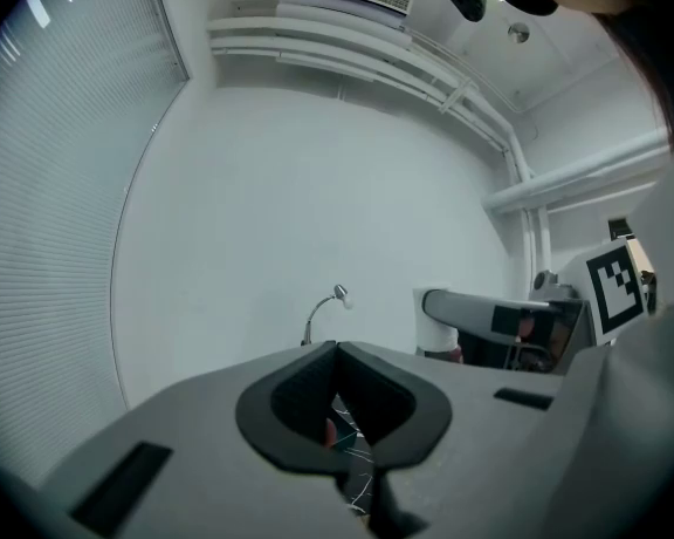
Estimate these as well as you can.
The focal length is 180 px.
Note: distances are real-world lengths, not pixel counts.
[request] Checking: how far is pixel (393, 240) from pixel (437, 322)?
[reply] 45.8 inches
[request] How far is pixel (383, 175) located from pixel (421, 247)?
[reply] 25.4 inches
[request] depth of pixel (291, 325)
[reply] 41.3 inches
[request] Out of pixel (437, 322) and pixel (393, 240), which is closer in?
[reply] Pixel (437, 322)
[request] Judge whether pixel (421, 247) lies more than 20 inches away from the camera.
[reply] Yes
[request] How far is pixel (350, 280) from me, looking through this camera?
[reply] 44.9 inches
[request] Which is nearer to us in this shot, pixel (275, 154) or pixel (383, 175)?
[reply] Pixel (275, 154)
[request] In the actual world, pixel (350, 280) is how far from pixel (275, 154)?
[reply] 40.5 inches
